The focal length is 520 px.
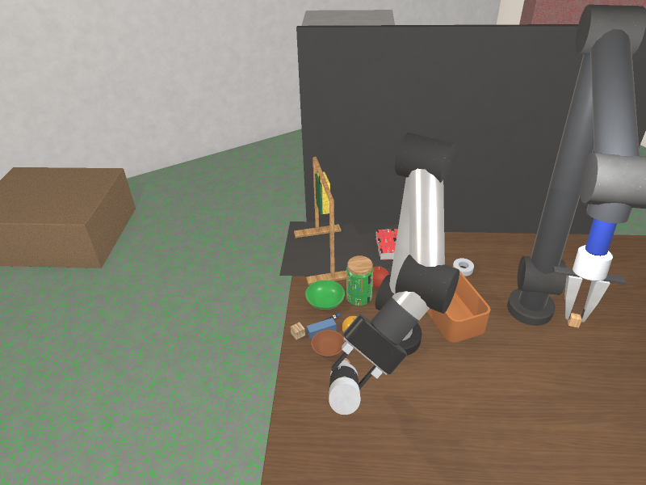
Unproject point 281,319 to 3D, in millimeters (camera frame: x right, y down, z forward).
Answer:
(-202, 375, 2520)

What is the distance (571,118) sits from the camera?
115.7 cm

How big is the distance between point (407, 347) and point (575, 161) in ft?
1.985

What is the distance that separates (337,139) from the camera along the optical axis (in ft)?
6.413

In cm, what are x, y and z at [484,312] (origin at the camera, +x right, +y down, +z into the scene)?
(43.9, 19.0, 141.1)

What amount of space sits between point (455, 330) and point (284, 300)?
136.6 centimetres

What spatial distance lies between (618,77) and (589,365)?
73.0 cm

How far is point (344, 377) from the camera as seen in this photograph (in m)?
1.019

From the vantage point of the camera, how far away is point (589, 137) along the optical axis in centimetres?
115.2

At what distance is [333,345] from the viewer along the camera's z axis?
4.579 feet

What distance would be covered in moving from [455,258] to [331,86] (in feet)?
2.417

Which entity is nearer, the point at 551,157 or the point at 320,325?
the point at 320,325

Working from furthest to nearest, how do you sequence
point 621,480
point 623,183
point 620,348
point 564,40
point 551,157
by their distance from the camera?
point 551,157 > point 564,40 > point 620,348 > point 621,480 > point 623,183

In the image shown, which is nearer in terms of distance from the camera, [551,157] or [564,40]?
[564,40]

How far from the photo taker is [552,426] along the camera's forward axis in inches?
47.32

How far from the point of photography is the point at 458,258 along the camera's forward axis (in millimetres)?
1667

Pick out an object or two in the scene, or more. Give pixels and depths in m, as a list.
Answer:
- jar [359, 280]: 1.444 m
- bowl [328, 343]: 1.403 m

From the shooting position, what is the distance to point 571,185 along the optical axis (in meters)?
1.216
